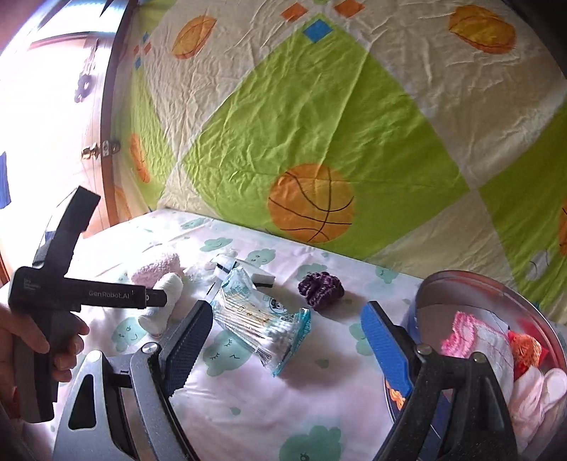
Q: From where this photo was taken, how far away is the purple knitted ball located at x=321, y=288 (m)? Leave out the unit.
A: 0.253
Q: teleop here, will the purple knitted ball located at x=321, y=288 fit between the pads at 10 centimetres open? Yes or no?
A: Yes.
